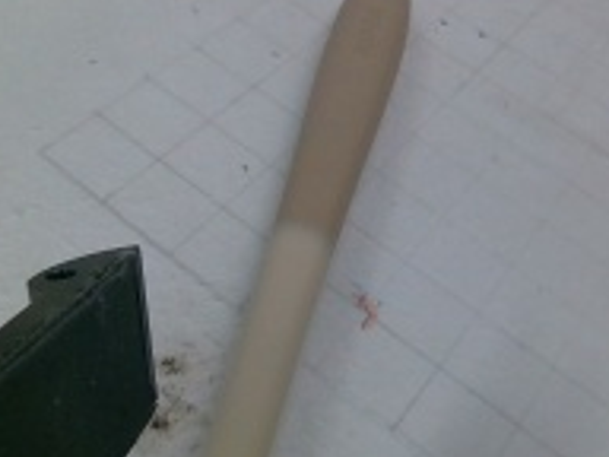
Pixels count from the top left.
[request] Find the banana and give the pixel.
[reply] Banana not visible.
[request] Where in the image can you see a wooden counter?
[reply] Can't see any wooden counter.
